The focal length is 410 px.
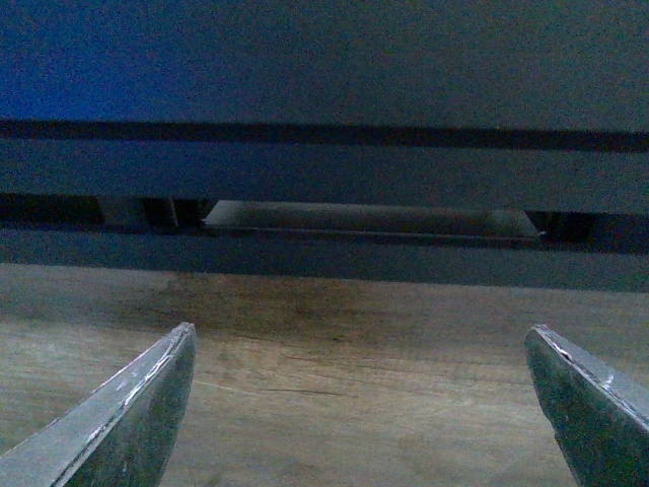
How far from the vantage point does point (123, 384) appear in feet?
0.247

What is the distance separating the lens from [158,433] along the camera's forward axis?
0.082 m

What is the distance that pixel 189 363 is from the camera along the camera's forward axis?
96 millimetres

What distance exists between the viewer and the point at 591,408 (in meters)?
0.078

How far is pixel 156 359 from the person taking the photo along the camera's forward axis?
83mm

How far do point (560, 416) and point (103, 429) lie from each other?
0.090 metres

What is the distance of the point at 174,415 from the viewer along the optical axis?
0.089m

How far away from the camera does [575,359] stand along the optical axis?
0.083 m

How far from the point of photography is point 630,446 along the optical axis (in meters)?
0.070

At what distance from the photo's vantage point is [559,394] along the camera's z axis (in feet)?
0.284

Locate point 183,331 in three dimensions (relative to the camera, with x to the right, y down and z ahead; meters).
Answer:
(-0.033, 0.019, 0.093)

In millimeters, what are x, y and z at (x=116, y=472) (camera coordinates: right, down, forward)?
(-36, 38, 69)

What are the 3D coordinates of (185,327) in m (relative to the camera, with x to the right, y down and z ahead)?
(-0.033, 0.019, 0.096)
